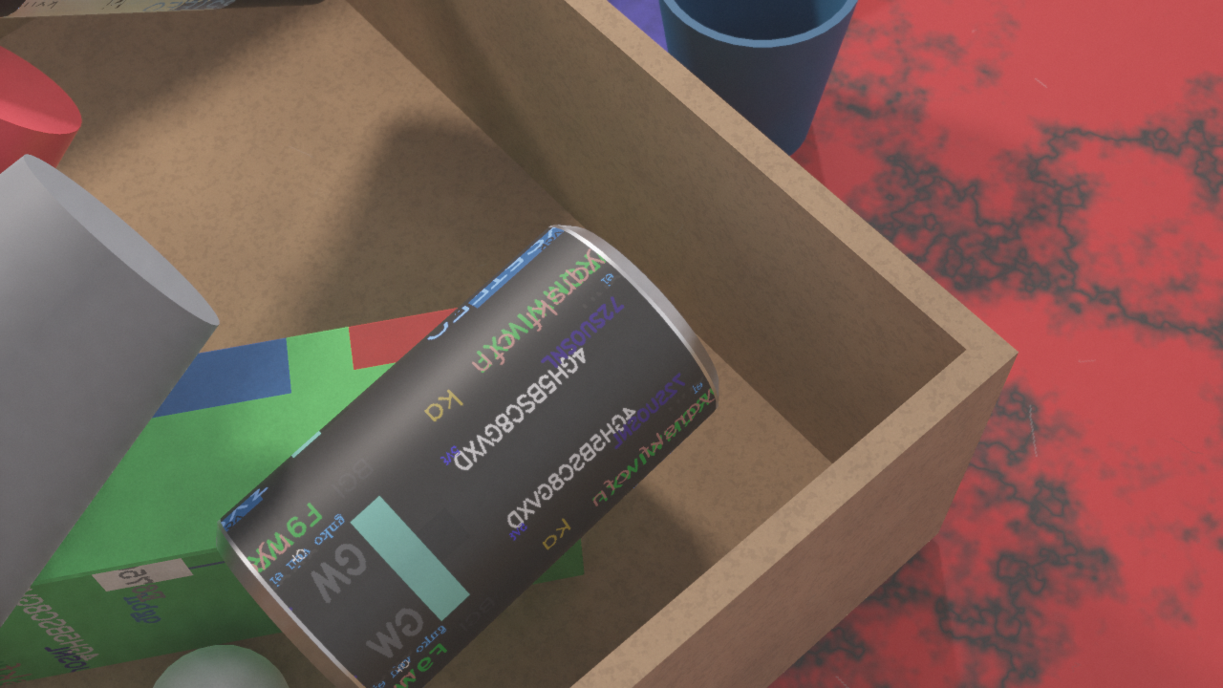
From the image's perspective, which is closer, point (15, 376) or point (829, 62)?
point (15, 376)

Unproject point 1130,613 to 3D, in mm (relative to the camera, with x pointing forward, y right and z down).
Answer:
(471, 165, 86)

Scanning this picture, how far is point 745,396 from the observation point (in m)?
0.51

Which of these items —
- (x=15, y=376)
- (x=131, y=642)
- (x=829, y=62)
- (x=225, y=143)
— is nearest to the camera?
(x=15, y=376)

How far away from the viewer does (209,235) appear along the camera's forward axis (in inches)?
21.40

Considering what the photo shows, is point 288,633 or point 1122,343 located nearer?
point 288,633

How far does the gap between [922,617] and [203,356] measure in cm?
23.6

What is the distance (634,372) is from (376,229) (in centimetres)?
20.8

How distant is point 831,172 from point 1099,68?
0.388ft

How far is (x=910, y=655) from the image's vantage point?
465 mm

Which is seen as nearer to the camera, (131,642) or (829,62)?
(131,642)

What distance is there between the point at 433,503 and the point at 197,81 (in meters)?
0.29

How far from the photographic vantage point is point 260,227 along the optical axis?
1.788ft

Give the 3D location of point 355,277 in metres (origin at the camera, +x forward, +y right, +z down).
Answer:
(0.533, -0.092, -0.024)

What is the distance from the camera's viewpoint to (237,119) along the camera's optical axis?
0.57 meters

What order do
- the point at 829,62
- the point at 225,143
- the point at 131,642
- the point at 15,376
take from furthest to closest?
the point at 225,143, the point at 829,62, the point at 131,642, the point at 15,376

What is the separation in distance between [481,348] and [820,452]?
17.0 cm

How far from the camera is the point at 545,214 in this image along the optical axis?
0.55 m

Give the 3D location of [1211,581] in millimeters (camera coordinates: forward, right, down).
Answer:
(476, 192, 76)

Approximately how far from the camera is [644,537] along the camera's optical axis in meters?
0.48

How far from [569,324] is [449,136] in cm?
22.1

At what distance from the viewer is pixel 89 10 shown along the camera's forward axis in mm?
440

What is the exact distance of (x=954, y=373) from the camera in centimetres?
37.7
